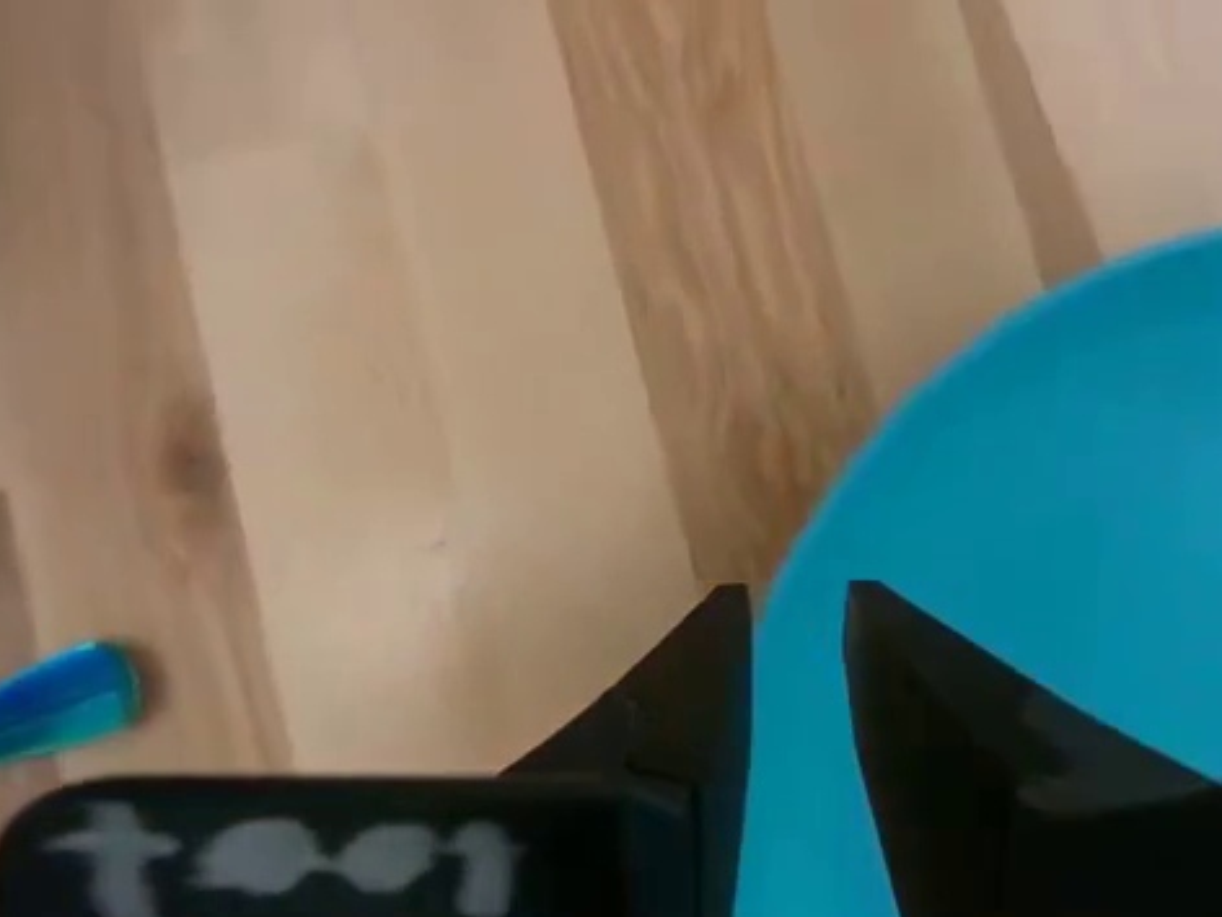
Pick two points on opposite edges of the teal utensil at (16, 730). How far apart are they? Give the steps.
Actual span ~ 1.5 cm
Edges: (1, 685), (25, 756)
Apparent span = sqrt((25 - 1)**2 + (756 - 685)**2) = 75 px
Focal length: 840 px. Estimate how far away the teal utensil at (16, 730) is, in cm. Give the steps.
Depth = focal length * actual span / apparent span = 840 * 1.5 / 75 = 16.8 cm
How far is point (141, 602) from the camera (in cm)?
16.9
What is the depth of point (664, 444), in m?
0.18
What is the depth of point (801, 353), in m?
0.18
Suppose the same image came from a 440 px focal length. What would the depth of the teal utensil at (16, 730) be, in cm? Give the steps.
Depth = focal length * actual span / apparent span = 440 * 1.5 / 75 = 8.8 cm
